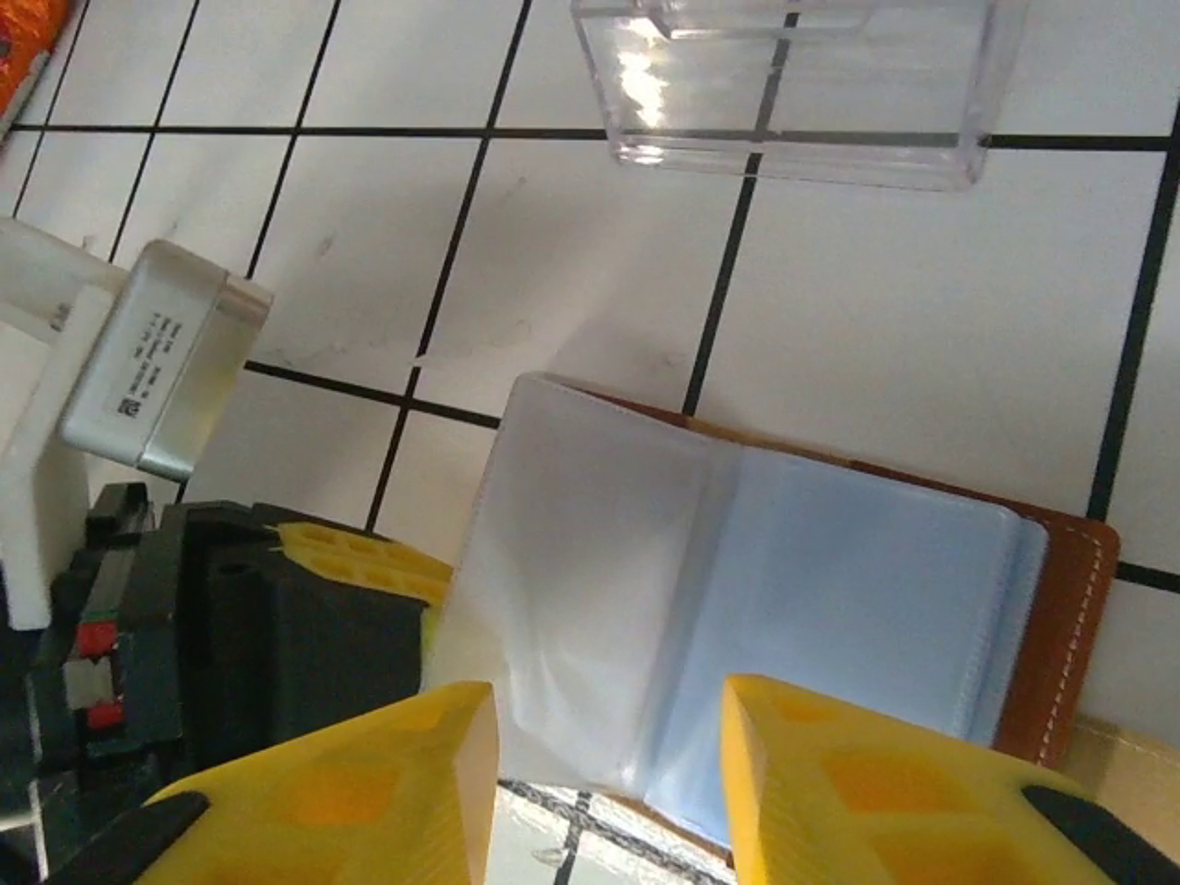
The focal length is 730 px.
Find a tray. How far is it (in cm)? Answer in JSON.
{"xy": [793, 83], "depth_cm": 20.9}
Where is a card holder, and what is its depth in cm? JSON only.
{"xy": [867, 590], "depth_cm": 17.2}
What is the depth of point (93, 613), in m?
0.133
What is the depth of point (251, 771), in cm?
6.8
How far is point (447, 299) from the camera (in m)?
0.251
